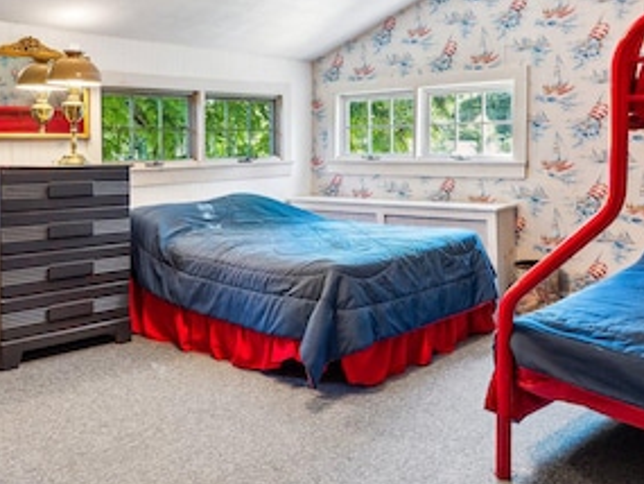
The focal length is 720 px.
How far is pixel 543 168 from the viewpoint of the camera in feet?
14.4

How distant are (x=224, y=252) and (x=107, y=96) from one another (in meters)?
1.47

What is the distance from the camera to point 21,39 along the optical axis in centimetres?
386

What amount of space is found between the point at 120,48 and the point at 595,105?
2866 millimetres

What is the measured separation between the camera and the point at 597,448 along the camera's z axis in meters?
2.58

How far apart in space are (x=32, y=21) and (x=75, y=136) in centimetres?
68

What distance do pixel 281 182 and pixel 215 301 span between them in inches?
78.7

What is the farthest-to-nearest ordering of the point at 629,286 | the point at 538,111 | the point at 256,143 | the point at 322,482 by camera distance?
the point at 256,143, the point at 538,111, the point at 629,286, the point at 322,482

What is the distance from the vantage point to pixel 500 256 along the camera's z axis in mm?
4384

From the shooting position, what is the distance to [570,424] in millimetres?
2789

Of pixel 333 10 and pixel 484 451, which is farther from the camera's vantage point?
pixel 333 10

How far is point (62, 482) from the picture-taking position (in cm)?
240

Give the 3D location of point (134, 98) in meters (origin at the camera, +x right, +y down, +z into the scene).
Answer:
(-1.20, -0.93, 4.55)

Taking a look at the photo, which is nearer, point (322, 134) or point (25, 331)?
point (25, 331)

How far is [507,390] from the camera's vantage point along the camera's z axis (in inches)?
93.1

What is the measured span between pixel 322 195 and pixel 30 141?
230cm

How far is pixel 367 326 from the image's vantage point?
3152mm

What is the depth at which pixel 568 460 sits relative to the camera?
2.50m

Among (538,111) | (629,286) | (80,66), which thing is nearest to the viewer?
(629,286)

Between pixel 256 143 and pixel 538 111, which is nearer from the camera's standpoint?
pixel 538 111

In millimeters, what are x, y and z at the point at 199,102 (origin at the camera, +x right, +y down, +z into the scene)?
(-825, -952, 4801)

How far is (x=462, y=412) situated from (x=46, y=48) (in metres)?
2.90

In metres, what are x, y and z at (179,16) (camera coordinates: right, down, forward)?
(-0.85, -1.35, 4.19)
